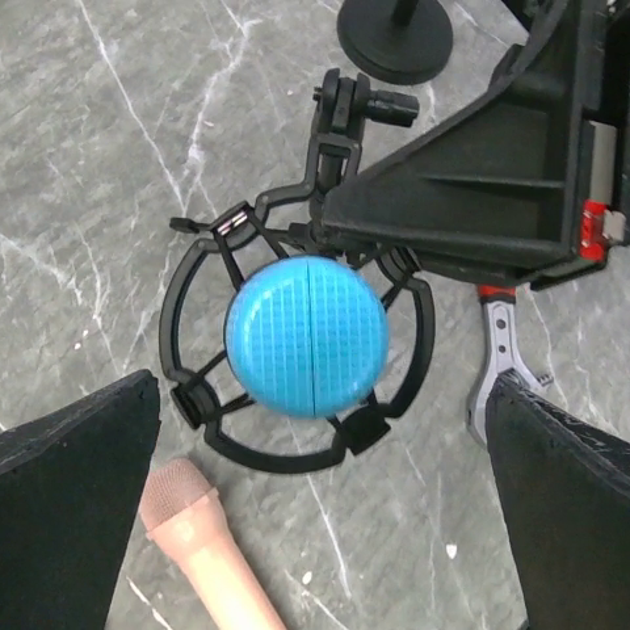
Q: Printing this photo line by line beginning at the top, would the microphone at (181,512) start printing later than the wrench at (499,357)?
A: Yes.
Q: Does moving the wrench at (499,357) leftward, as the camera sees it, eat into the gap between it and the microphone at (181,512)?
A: Yes.
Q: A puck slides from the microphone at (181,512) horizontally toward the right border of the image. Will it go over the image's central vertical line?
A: Yes.
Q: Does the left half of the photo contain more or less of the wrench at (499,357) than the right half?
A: Less.
